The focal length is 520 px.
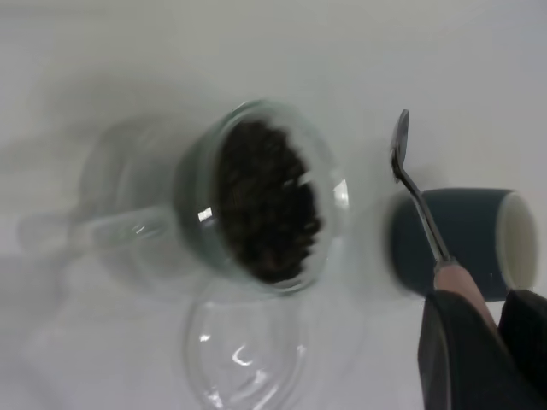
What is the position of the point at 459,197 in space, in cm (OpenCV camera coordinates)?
(14.0, -1.0, 41.0)

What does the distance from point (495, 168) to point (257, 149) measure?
1.468ft

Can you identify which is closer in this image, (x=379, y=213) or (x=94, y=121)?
(x=94, y=121)

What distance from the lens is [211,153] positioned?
0.215 meters

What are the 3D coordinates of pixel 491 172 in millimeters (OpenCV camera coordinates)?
(237, -43, 591)

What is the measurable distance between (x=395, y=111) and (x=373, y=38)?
6.5cm

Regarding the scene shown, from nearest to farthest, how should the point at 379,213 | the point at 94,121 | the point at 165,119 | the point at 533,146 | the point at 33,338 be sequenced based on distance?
the point at 33,338 → the point at 94,121 → the point at 165,119 → the point at 379,213 → the point at 533,146

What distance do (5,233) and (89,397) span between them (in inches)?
3.32

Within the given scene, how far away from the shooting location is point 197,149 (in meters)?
0.234

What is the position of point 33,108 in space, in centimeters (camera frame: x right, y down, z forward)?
(-11.2, -4.7, 24.1)

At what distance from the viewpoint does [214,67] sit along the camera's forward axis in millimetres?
320

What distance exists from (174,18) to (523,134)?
1.714 feet

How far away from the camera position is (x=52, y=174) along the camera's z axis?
244 millimetres

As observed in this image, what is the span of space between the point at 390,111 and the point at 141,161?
0.827 feet

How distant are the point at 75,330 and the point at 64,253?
0.036 m

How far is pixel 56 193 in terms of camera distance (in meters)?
0.244

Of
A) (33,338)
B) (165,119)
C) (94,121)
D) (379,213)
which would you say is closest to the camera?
(33,338)

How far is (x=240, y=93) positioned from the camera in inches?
13.11

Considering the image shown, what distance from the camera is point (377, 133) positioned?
1.434 ft

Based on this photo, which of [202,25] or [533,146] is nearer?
[202,25]

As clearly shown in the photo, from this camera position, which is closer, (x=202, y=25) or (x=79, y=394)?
(x=79, y=394)

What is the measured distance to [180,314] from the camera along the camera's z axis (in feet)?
0.931

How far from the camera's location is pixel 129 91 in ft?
0.909
